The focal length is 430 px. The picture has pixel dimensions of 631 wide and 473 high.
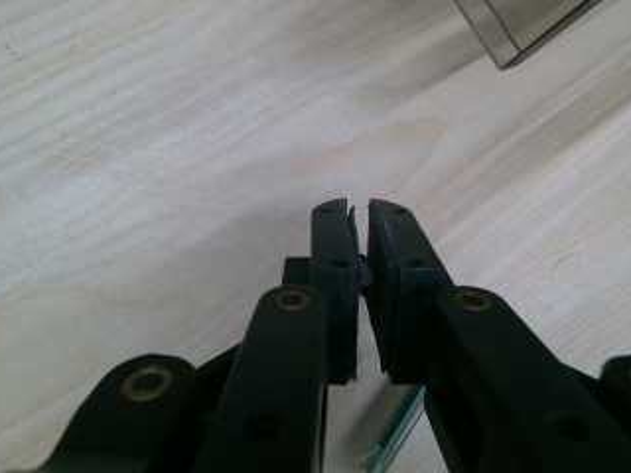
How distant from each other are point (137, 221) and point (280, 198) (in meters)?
0.042

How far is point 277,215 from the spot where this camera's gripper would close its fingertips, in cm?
3.3

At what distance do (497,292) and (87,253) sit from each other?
0.124m

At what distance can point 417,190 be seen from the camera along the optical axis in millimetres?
134

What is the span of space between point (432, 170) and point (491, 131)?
25 millimetres

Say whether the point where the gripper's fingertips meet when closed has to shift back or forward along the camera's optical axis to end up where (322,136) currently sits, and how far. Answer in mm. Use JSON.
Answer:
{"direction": "forward", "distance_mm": 22}

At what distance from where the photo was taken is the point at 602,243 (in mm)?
138

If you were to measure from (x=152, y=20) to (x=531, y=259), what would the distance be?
14.1 cm

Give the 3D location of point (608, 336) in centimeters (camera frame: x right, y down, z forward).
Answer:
(9.5, 3.2, 13.4)

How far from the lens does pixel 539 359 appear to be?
6.0 cm

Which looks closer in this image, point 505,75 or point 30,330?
point 30,330

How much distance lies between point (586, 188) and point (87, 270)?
159mm

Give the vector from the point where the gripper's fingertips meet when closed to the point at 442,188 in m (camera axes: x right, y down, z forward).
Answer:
(0.027, -0.022, 0.023)

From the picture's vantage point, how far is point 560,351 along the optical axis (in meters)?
0.133

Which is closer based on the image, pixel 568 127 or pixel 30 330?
pixel 30 330

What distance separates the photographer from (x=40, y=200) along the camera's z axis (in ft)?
0.406

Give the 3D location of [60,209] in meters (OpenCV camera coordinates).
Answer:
(-0.073, -0.008, 0.124)

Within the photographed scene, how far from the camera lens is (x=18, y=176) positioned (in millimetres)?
124

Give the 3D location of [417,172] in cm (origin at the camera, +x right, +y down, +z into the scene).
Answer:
(3.2, -2.0, 13.5)

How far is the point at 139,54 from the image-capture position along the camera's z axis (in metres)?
0.132

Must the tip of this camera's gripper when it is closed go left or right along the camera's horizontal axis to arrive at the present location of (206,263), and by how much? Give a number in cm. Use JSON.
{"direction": "left", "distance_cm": 4.6}

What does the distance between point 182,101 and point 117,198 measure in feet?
0.115

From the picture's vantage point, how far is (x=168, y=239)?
126mm

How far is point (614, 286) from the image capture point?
0.448 feet
